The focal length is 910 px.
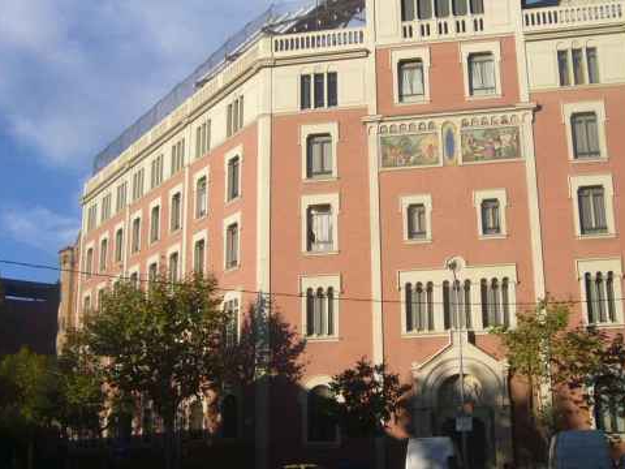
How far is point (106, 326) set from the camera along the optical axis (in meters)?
40.3

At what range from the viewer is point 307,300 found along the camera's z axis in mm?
42635

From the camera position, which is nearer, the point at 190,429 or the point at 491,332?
the point at 491,332

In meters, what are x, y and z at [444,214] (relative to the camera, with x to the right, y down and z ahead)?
(6.08, -0.93, 41.75)

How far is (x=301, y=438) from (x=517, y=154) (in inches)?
641

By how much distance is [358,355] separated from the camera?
41.2 m

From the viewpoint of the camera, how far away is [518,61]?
4296 centimetres

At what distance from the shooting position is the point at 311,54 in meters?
45.2

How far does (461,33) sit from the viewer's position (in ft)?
144

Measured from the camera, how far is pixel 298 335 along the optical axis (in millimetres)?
42173

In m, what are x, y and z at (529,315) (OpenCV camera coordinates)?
(9.16, 3.44, 38.32)

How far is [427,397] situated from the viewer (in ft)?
130

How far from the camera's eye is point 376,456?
3968 cm

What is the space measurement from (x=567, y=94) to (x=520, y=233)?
716 centimetres

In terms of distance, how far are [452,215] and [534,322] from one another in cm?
733

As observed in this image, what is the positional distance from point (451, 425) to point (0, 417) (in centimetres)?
3380

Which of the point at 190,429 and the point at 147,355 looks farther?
the point at 190,429

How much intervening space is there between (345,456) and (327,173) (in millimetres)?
13400

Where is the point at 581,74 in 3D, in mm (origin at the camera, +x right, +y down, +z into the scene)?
(12702, -7536, 42788)

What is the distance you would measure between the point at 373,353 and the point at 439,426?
4.32 metres
